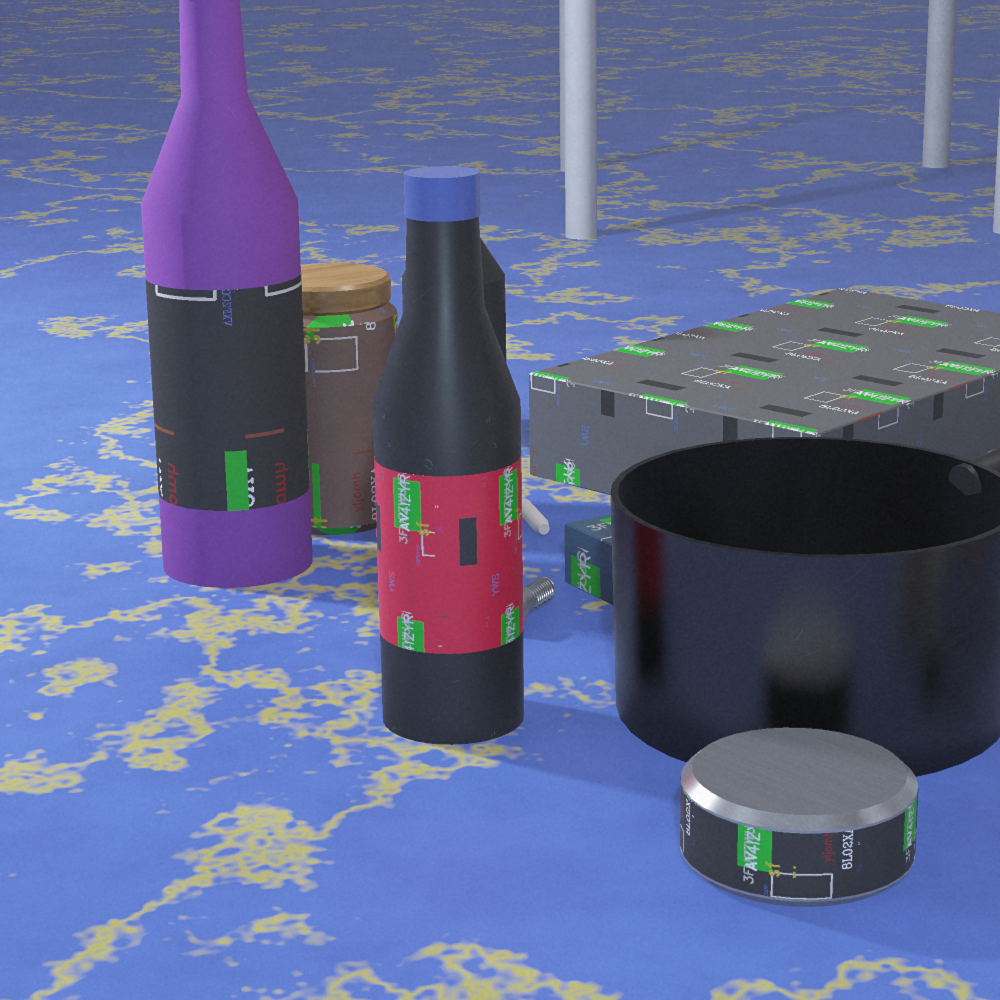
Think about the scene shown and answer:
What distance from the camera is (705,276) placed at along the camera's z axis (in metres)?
1.831

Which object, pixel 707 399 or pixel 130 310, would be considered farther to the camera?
pixel 130 310

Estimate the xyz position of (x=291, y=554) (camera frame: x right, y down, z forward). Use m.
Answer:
(-0.104, 0.027, 1.125)

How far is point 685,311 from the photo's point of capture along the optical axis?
1.706 m

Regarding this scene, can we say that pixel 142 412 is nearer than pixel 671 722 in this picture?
No

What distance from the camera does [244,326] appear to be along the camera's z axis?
42.46 inches

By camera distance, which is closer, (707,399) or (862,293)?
(707,399)

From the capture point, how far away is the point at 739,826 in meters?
0.781

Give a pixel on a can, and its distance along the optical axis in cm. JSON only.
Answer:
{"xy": [798, 816], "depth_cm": 77.5}

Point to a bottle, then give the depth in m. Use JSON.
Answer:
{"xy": [448, 486], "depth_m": 0.892}

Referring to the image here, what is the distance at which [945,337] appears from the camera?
4.418ft

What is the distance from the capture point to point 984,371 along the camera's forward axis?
1265mm

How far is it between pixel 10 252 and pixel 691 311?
63.7cm

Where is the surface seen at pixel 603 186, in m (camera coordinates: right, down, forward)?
(0.104, -0.316, 2.267)

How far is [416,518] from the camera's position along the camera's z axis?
35.40 inches

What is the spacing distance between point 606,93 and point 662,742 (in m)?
2.177

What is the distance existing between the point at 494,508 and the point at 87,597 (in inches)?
11.35

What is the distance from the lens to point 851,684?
869 mm

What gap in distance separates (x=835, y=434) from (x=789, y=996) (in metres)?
0.479
